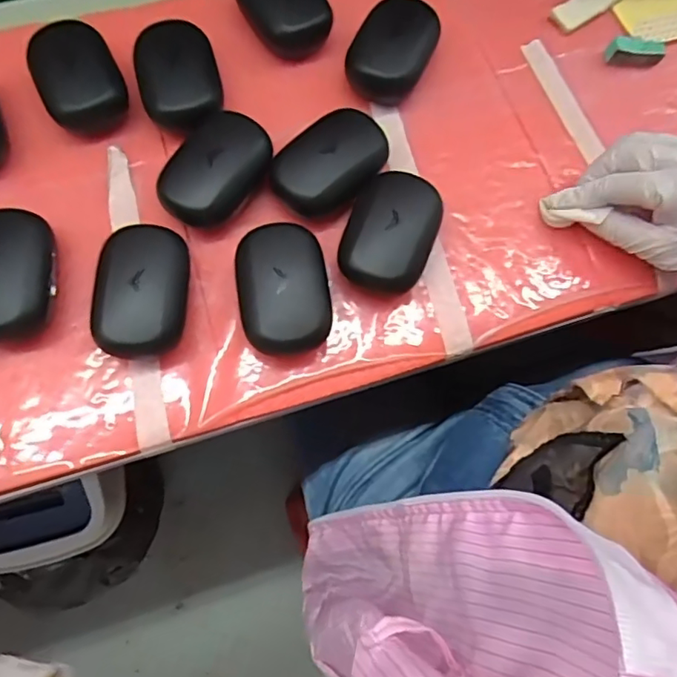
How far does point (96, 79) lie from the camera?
0.360 meters

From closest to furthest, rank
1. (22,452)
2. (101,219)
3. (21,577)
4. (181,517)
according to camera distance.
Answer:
(22,452) → (101,219) → (21,577) → (181,517)

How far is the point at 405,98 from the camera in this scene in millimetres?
409

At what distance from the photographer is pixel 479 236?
0.390 metres

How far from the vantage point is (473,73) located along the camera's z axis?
419 mm

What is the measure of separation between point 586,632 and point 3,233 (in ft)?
1.182

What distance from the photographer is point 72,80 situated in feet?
1.166

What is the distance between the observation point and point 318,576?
0.500 meters

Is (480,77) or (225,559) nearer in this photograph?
(480,77)

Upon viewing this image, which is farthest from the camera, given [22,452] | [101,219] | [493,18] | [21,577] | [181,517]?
[181,517]

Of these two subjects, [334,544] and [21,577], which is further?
[21,577]

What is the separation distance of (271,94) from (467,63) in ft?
0.510

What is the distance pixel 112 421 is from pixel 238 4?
328 mm

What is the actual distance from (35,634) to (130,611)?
161 millimetres

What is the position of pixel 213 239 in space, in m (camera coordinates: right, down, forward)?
(-0.088, -0.070, 0.376)

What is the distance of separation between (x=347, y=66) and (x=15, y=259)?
0.871ft

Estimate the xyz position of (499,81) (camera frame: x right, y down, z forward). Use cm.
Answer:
(12.5, -20.1, 42.0)

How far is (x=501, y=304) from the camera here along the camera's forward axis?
37.8cm

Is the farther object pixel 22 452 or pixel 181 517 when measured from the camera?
pixel 181 517

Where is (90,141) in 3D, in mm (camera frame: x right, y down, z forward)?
(-180, -143, 380)

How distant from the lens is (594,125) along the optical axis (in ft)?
1.381

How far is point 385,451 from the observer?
0.483m

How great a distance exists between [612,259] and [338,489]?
11.29 inches
